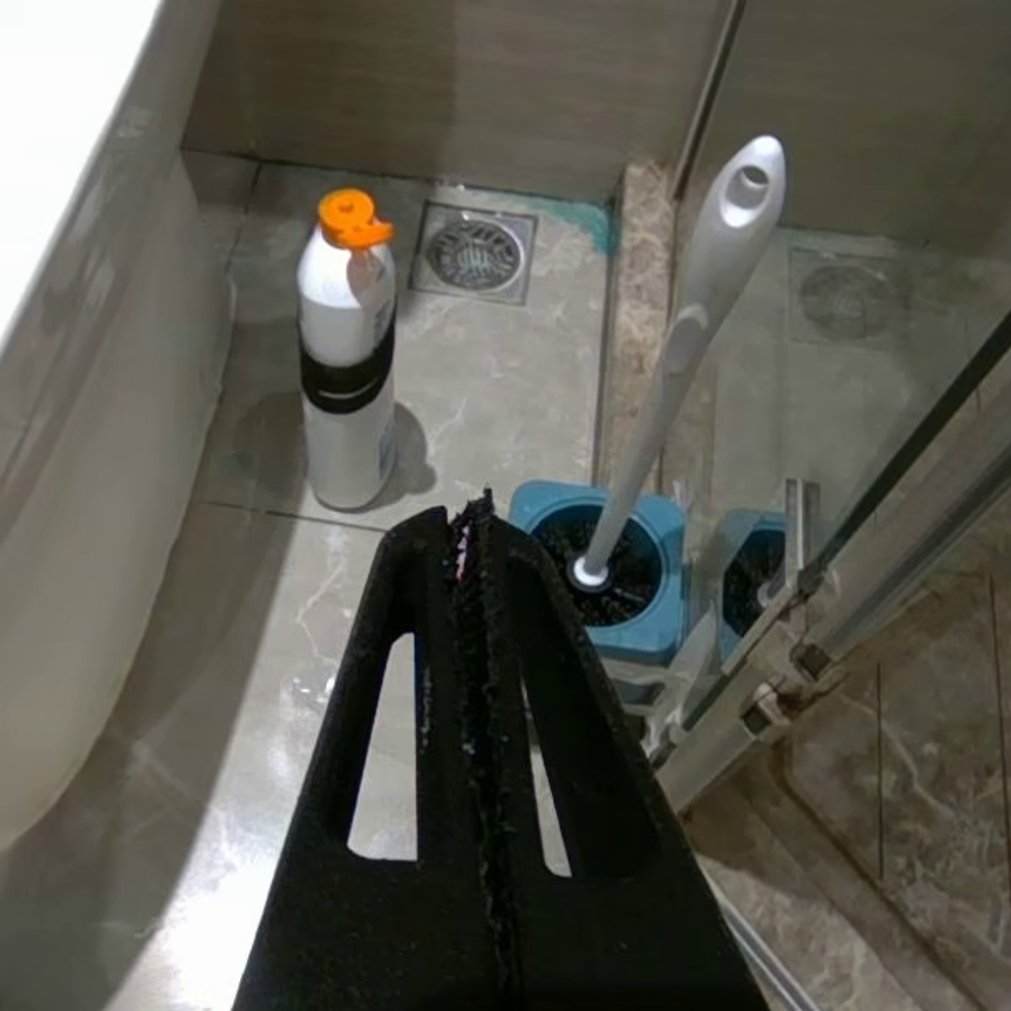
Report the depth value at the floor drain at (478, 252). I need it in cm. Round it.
90 centimeters
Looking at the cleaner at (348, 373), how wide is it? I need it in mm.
59 millimeters
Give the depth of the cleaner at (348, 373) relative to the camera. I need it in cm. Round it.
65 centimeters
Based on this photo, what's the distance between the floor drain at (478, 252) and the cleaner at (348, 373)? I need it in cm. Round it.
32 centimeters
